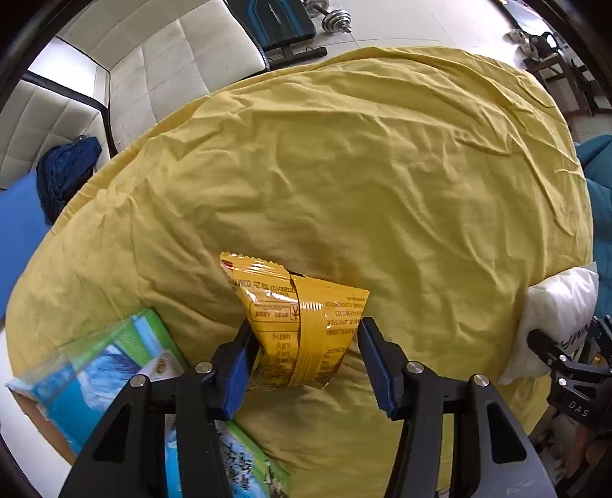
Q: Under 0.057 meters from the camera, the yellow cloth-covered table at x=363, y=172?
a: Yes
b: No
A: b
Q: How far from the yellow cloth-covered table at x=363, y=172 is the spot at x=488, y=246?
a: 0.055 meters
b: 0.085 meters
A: b
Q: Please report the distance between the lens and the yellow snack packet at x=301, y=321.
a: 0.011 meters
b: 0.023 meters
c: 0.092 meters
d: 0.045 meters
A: c
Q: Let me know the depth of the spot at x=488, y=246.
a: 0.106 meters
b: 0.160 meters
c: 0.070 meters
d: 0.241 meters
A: a
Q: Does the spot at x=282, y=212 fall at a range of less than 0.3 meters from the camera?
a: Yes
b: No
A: a
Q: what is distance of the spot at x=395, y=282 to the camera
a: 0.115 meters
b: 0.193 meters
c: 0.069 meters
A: a
